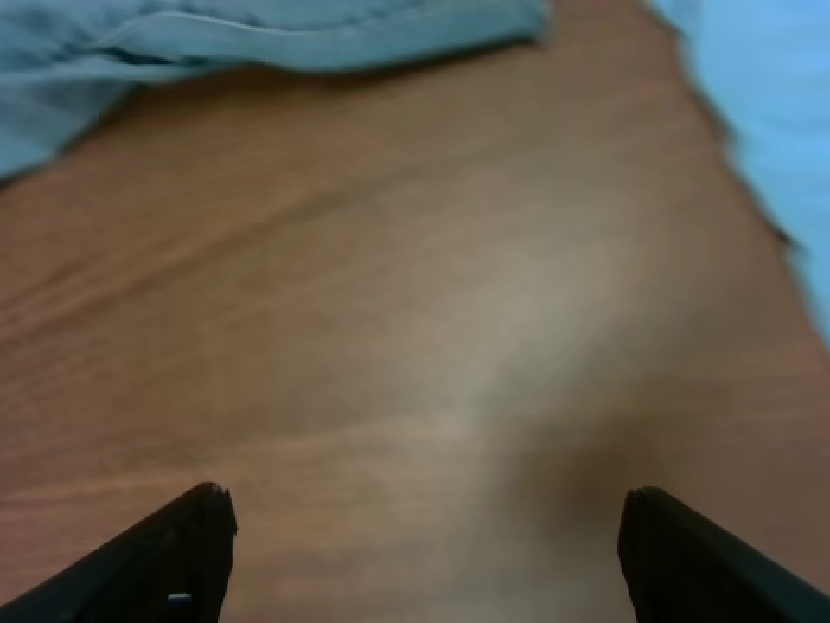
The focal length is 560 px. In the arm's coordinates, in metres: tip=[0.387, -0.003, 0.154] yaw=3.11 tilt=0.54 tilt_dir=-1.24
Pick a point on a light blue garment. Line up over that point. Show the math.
Light blue garment: at (6, 71)
Going straight down, the gripper lands at: (501, 415)
Offset right in the picture: about -0.263 m
Offset up in the picture: about 0.176 m
Picture right, in the arm's axes = (cos(yaw), sin(yaw)) = (cos(3.11), sin(3.11)) = (-1.000, 0.032)
Picture up, in the arm's axes = (-sin(yaw), cos(yaw)) = (-0.032, -1.000)
Move = offset right * picture right + offset up * picture up = -0.263 * (-1.000, 0.032) + 0.176 * (-0.032, -1.000) = (0.257, -0.184) m
Target = tip + move = (0.387, -0.003) + (0.257, -0.184) = (0.644, -0.187) m
Length of the move = sqrt(0.257^2 + (-0.184)^2) = 0.316 m
Lined up already (within 0.02 m)? 0.316 >= 0.02, so no
